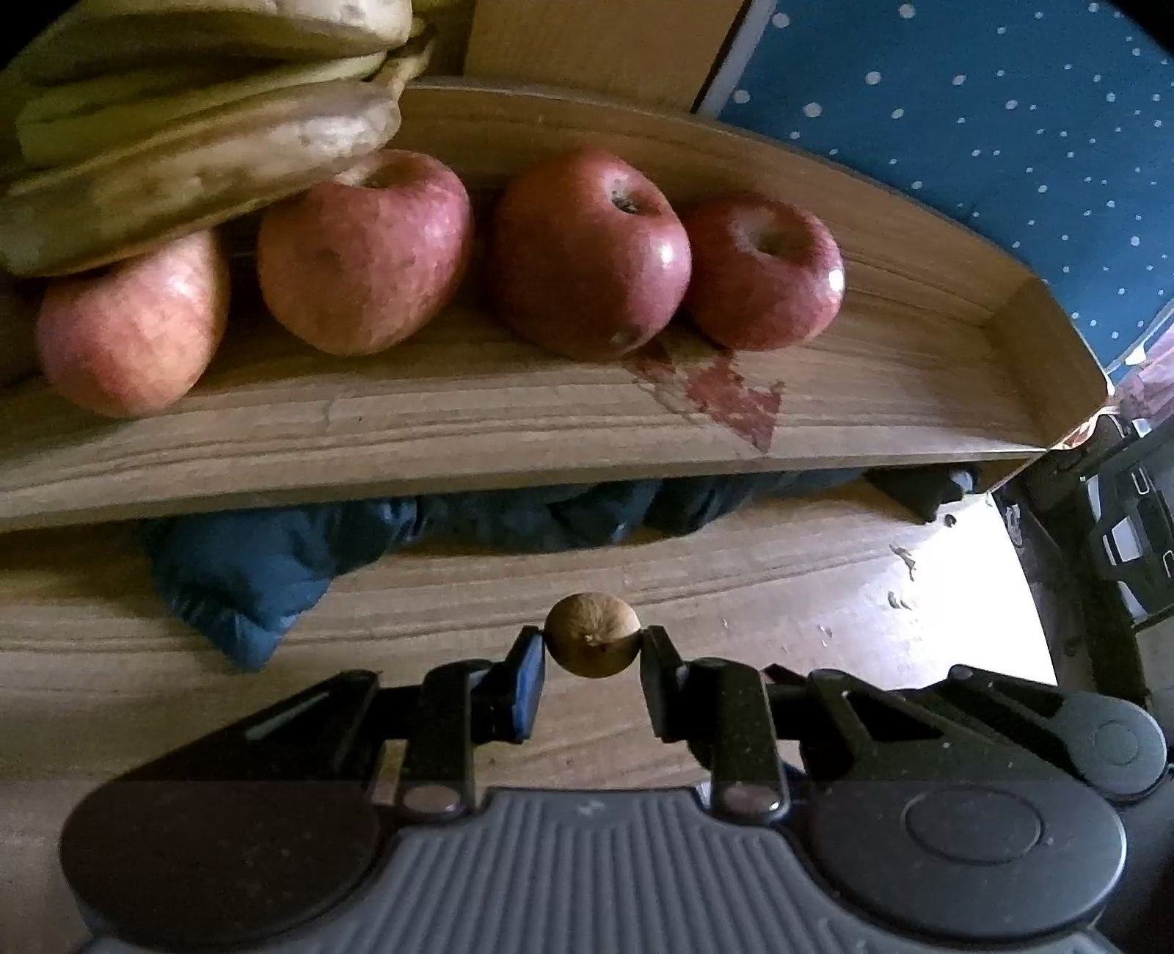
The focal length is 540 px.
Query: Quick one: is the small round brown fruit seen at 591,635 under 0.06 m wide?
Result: Yes
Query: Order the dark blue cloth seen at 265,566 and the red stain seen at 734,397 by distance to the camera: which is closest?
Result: The dark blue cloth
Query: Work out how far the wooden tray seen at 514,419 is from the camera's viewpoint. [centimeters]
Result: 16.6 cm
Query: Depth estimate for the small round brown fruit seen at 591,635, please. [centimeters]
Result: 14.1 cm
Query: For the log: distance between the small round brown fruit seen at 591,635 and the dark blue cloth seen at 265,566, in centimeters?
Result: 11.2 cm
